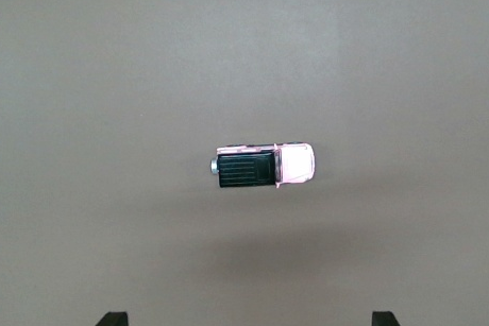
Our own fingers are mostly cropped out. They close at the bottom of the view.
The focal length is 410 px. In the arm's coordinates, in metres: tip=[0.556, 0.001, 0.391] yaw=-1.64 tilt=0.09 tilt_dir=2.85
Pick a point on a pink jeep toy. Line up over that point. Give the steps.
Pink jeep toy: pixel (263, 165)
Where the gripper would land: (274, 163)
Gap right in the image ~ -0.015 m
Gap up in the image ~ -0.001 m
Image right, in the arm's axes = (cos(yaw), sin(yaw)) = (cos(-1.64), sin(-1.64)) = (-0.069, -0.998)
Image up, in the arm's axes = (-sin(yaw), cos(yaw)) = (0.998, -0.069)
Move = gap right * image right + gap up * image up = -0.015 * (-0.069, -0.998) + (-0.001) * (0.998, -0.069) = (0.000, 0.015) m
Goal = tip + move = (0.556, 0.001) + (0.000, 0.015) = (0.556, 0.016) m
Length of the move = sqrt(0.000**2 + 0.015**2) = 0.015 m
Lined up before moving (within 0.02 m)? 0.015 < 0.02, so yes
